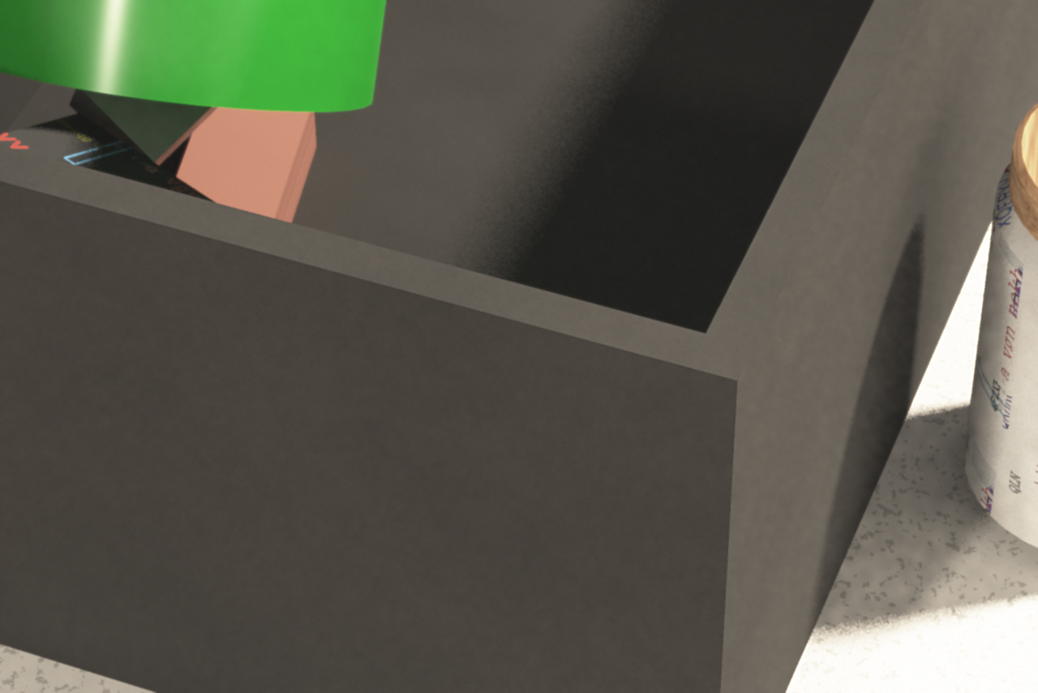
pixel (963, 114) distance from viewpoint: 0.922 m
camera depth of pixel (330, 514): 0.816 m
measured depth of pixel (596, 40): 1.075 m
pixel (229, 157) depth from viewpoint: 1.009 m
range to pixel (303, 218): 1.017 m
